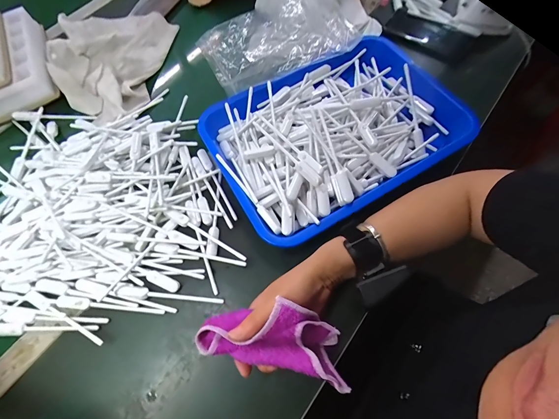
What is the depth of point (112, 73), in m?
0.56
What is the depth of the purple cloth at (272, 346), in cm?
31.3
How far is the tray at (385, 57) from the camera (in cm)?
44.6
